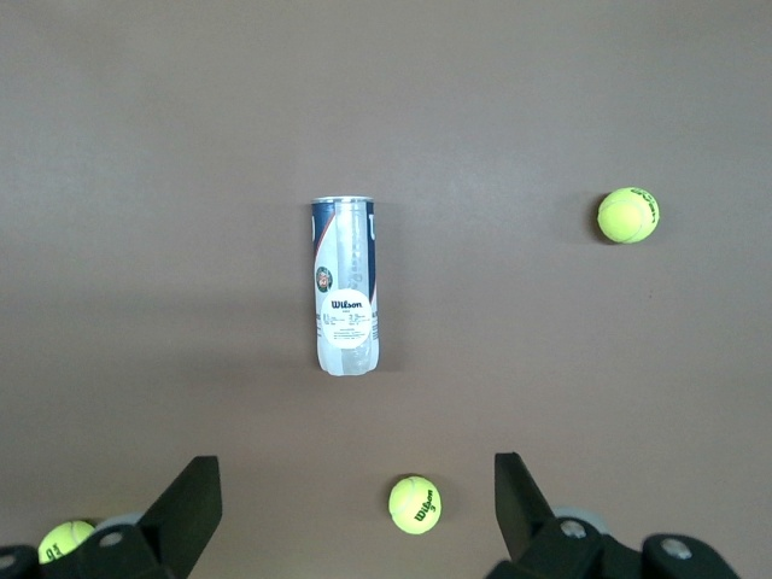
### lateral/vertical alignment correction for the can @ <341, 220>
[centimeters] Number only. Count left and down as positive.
+3.8, -9.7

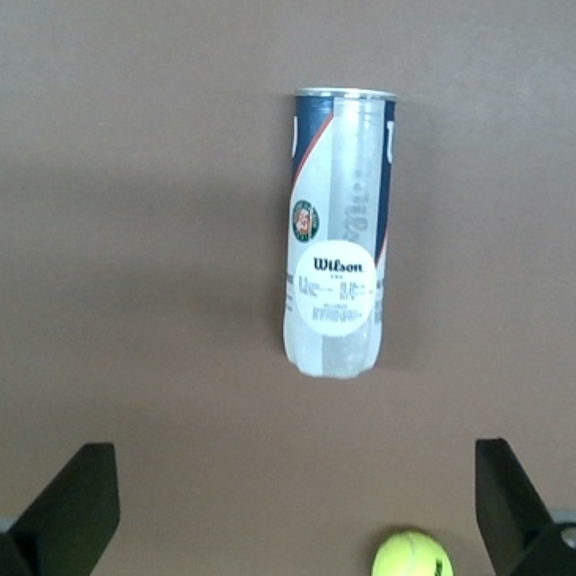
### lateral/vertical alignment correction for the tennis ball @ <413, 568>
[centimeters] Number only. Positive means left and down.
-7.4, +24.8

